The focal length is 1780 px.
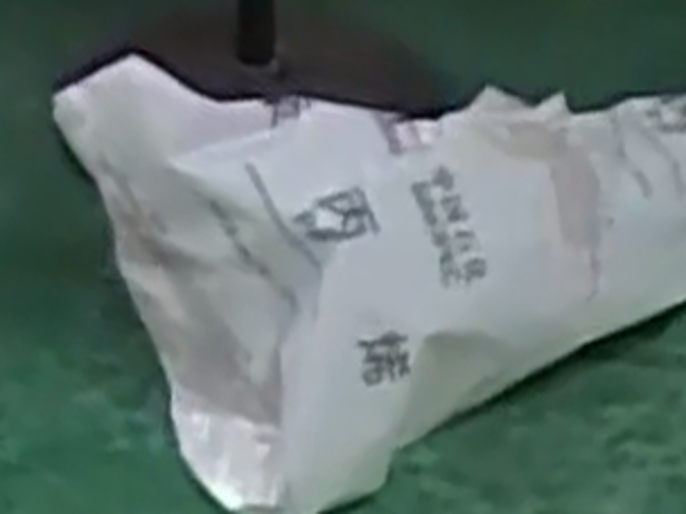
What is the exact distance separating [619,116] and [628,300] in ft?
0.577

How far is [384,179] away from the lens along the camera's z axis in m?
1.354

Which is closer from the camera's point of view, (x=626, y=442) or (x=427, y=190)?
(x=427, y=190)

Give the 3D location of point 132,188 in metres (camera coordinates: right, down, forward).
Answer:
(-0.169, -0.055, 1.438)

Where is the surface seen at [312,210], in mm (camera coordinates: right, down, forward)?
(-23, -35, 1358)

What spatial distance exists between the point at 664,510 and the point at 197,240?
451 mm

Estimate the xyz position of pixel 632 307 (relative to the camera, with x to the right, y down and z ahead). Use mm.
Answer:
(234, 41, 1430)

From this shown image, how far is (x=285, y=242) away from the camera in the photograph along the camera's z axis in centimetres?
136.4

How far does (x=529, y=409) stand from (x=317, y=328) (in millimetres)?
288

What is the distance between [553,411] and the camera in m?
1.586

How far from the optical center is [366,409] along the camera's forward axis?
1.400 meters

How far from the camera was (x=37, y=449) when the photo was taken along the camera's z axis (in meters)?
1.522

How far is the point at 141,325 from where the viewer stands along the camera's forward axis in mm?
1578

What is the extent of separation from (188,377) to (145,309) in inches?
2.75

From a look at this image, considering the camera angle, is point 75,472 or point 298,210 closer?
point 298,210

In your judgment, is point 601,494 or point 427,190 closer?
point 427,190

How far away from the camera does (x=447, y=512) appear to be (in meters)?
1.448

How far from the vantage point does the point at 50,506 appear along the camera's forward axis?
1488 millimetres

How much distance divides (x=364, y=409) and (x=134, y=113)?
0.977 feet

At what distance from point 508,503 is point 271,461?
214 mm

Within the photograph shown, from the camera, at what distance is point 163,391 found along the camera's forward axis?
1.550 metres
